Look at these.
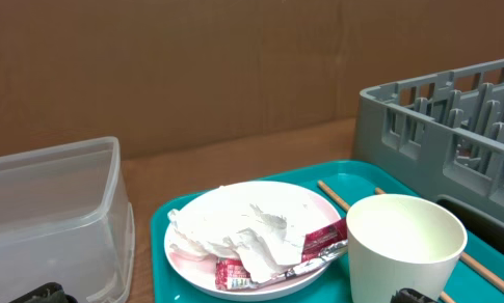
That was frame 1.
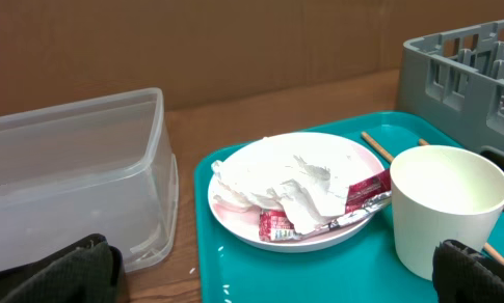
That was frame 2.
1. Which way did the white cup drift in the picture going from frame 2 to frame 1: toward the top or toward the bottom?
toward the bottom
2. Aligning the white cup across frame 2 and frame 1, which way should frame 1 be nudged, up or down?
up
